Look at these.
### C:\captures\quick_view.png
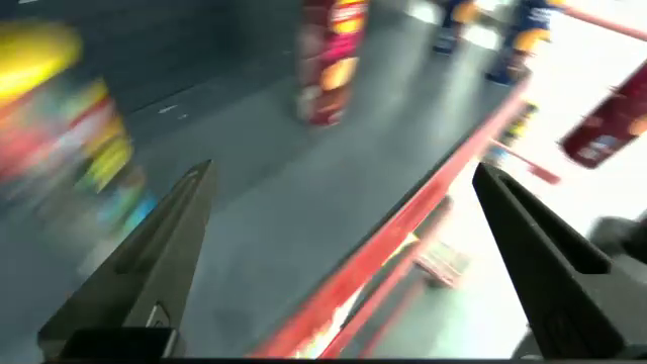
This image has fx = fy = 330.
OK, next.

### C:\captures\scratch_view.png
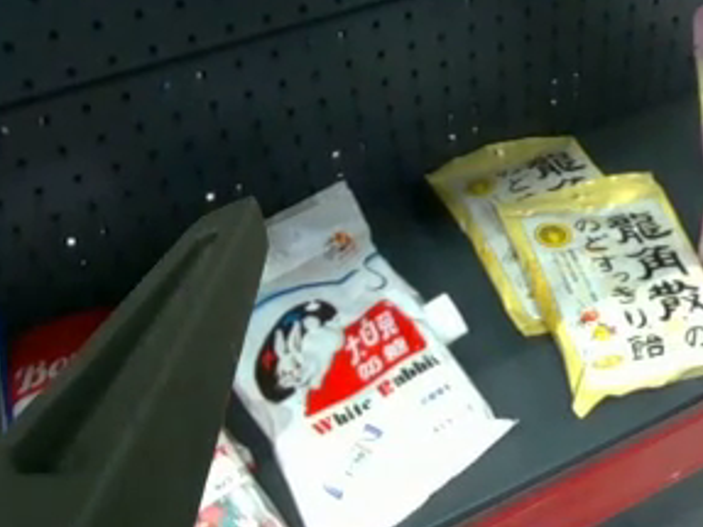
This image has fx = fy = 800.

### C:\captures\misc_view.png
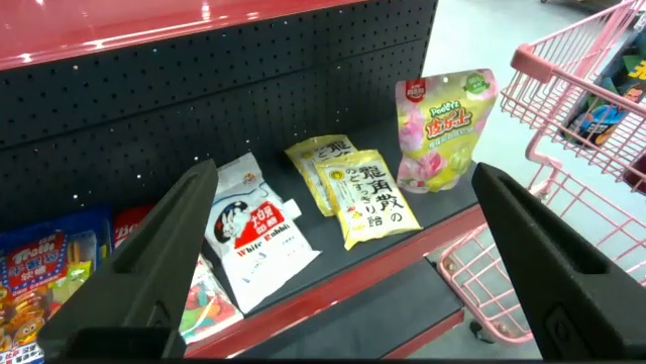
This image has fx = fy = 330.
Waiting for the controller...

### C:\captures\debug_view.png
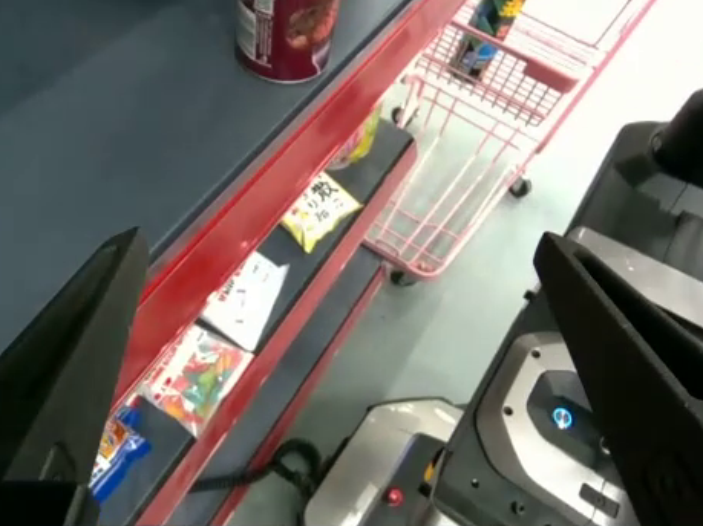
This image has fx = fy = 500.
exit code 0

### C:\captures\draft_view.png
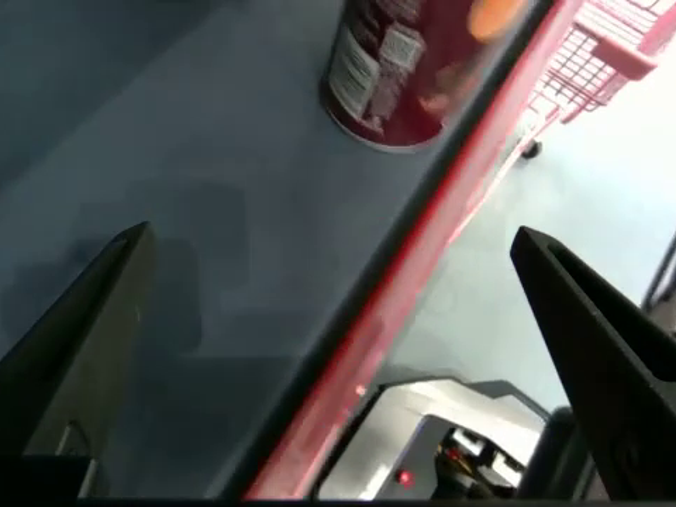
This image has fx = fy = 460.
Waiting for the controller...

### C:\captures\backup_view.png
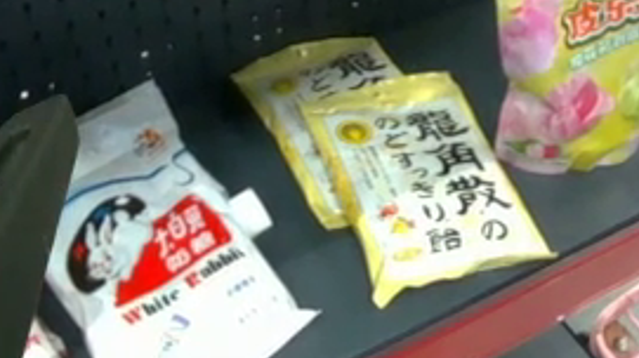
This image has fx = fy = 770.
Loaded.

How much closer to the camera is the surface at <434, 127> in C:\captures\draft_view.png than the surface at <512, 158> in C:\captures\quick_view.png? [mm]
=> 605
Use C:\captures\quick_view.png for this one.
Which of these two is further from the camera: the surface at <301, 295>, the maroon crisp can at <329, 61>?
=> maroon crisp can at <329, 61>
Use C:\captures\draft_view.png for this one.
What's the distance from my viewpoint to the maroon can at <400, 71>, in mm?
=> 176
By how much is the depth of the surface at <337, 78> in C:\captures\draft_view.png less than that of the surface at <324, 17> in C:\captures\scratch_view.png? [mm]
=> 357
